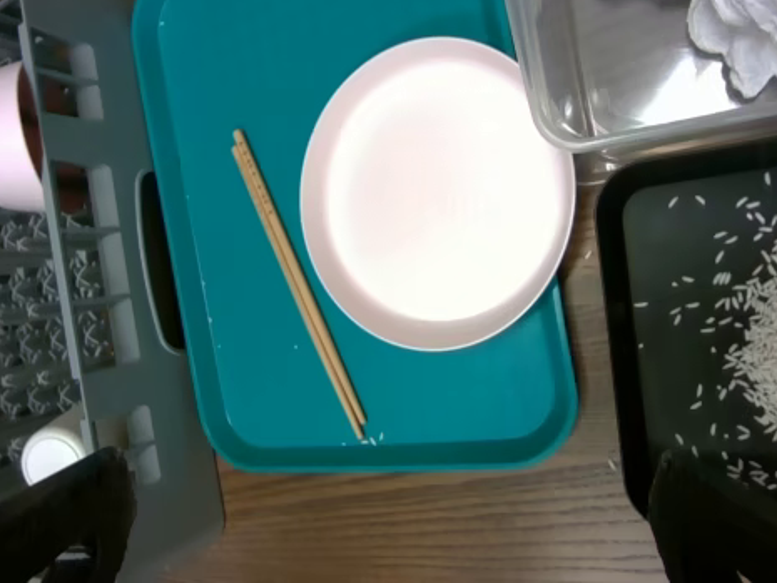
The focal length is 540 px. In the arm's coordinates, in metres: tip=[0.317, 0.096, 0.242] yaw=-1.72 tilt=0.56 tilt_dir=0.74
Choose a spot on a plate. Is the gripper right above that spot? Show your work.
Plate: at (440, 184)
Where the gripper would land: (577, 307)
Gap right in the image ≈ -0.086 m
Gap up in the image ≈ 0.073 m
Image right, in the arm's axes = (cos(yaw), sin(yaw)) = (cos(-1.72), sin(-1.72)) = (-0.149, -0.989)
Image up, in the arm's axes = (-sin(yaw), cos(yaw)) = (0.989, -0.149)
Move = gap right * image right + gap up * image up = -0.086 * (-0.149, -0.989) + 0.073 * (0.989, -0.149) = (0.085, 0.074) m
Goal = tip + move = (0.317, 0.096) + (0.085, 0.074) = (0.402, 0.170) m
Distance to move = sqrt(0.085^2 + 0.074^2) = 0.113 m
Lined up (within 0.02 m)? 0.113 >= 0.02, so no
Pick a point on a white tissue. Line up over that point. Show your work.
White tissue: at (752, 17)
Where the gripper would land: (577, 307)
Gap right in the image ≈ 0.074 m
Gap up in the image ≈ 0.134 m
Image right, in the arm's axes = (cos(yaw), sin(yaw)) = (cos(-1.72), sin(-1.72)) = (-0.149, -0.989)
Image up, in the arm's axes = (-sin(yaw), cos(yaw)) = (0.989, -0.149)
Move = gap right * image right + gap up * image up = 0.074 * (-0.149, -0.989) + 0.134 * (0.989, -0.149) = (0.122, -0.093) m
Goal = tip + move = (0.317, 0.096) + (0.122, -0.093) = (0.439, 0.003) m
Distance to move = sqrt(0.122^2 + (-0.093)^2) = 0.153 m
Lined up before moving (within 0.02 m)? 0.153 >= 0.02, so no
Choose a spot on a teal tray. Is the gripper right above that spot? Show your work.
Teal tray: at (251, 47)
Where the gripper would land: (577, 307)
Gap right in the image ≈ -0.241 m
Gap up in the image ≈ 0.182 m
Image right, in the arm's axes = (cos(yaw), sin(yaw)) = (cos(-1.72), sin(-1.72)) = (-0.149, -0.989)
Image up, in the arm's axes = (-sin(yaw), cos(yaw)) = (0.989, -0.149)
Move = gap right * image right + gap up * image up = -0.241 * (-0.149, -0.989) + 0.182 * (0.989, -0.149) = (0.216, 0.211) m
Goal = tip + move = (0.317, 0.096) + (0.216, 0.211) = (0.533, 0.307) m
Distance to move = sqrt(0.216^2 + 0.211^2) = 0.302 m
Lined up (within 0.02 m)? 0.302 >= 0.02, so no
